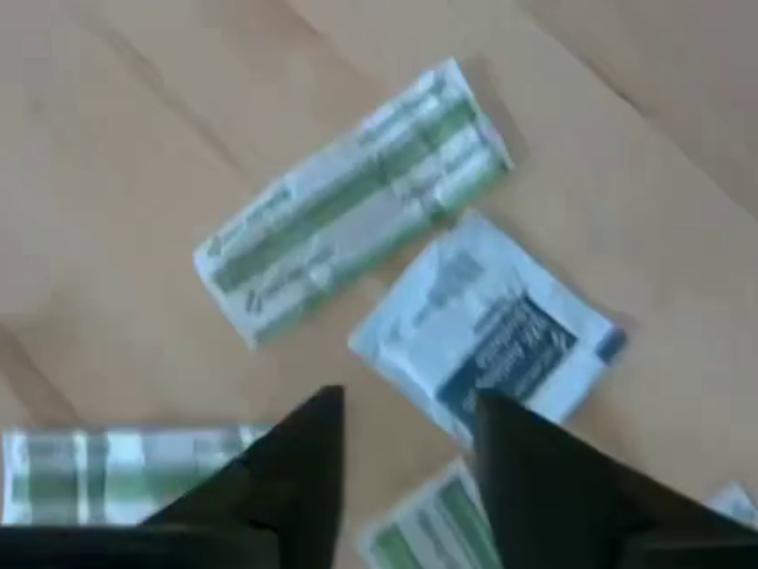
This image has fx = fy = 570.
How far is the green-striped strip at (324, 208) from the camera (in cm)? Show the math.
Actual span ≈ 8.8 cm
Endpoints: (215, 283), (472, 108)
Span in the image = √((472 - 215)² + (283 - 108)²) = 311 px
Distance from the camera = focal length × actual span / span in the image = 570 × 8.8 / 311 = 16.1 cm
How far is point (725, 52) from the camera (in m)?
0.160
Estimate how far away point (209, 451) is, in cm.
15.6
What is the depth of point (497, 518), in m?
0.093
